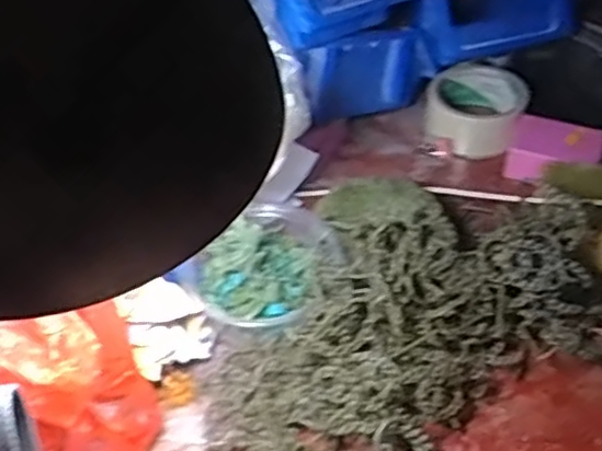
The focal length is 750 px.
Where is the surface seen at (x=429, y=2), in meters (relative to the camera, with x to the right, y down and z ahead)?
(0.122, -0.212, 0.719)

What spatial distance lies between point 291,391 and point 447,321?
119mm

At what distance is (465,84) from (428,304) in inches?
13.57

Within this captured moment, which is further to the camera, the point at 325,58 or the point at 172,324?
the point at 325,58

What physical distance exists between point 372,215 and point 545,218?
0.132 metres

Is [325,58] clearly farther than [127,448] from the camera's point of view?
Yes

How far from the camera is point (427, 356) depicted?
51.8 centimetres

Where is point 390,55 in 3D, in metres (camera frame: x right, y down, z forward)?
(0.086, -0.163, 0.721)

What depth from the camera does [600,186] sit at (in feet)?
2.066

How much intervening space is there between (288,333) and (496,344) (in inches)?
6.13

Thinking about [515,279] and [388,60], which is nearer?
[515,279]

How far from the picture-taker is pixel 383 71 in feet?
2.382

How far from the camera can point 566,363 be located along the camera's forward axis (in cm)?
55.1

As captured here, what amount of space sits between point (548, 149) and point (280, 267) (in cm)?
32.1

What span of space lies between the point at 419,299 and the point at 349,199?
0.421 feet

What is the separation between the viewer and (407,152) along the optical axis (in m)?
0.755

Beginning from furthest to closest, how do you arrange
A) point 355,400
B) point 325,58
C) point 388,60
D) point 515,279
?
point 388,60, point 325,58, point 515,279, point 355,400

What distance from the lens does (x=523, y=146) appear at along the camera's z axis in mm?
730

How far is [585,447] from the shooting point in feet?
1.649

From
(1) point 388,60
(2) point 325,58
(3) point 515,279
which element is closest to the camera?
(3) point 515,279

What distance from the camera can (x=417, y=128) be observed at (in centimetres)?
77.5

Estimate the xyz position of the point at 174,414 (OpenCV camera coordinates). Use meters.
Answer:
(-0.089, 0.133, 0.524)

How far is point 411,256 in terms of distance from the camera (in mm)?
523
